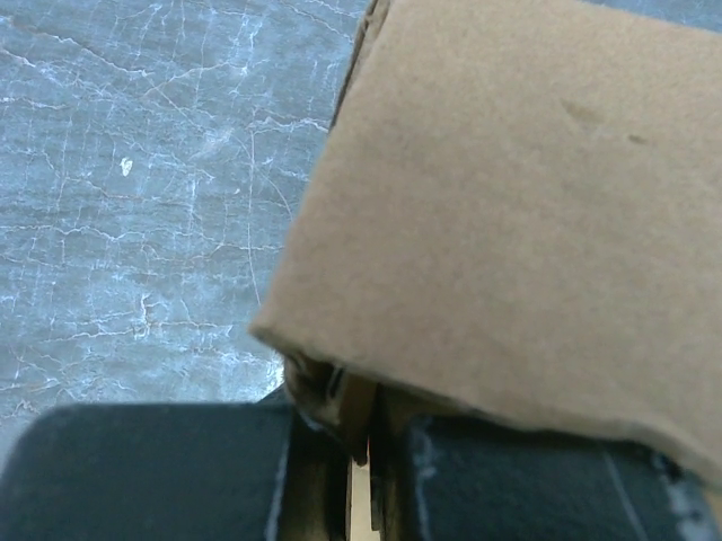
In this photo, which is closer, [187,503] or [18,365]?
[187,503]

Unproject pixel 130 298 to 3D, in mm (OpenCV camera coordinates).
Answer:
(-124, 14, 230)

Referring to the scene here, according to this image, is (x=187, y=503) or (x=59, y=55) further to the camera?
(x=59, y=55)

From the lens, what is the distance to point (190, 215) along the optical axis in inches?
9.35

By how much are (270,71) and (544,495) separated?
267 millimetres

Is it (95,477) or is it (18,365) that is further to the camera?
(18,365)

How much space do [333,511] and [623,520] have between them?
45mm

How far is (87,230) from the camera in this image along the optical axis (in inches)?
9.33

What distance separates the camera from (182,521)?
29 mm

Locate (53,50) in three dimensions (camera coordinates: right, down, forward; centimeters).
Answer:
(-18.5, -13.1, 25.8)

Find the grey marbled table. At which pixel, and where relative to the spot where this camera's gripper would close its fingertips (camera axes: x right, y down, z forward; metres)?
(137, 203), offset (-0.123, -0.057, 0.090)

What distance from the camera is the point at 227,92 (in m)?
0.251

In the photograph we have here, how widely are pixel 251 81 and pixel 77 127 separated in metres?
0.102

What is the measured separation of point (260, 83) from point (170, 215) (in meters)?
0.090

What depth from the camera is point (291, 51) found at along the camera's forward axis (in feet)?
0.836

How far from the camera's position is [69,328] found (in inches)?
8.95

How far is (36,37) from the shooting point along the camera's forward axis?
0.260 metres

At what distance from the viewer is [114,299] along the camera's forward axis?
0.230 m
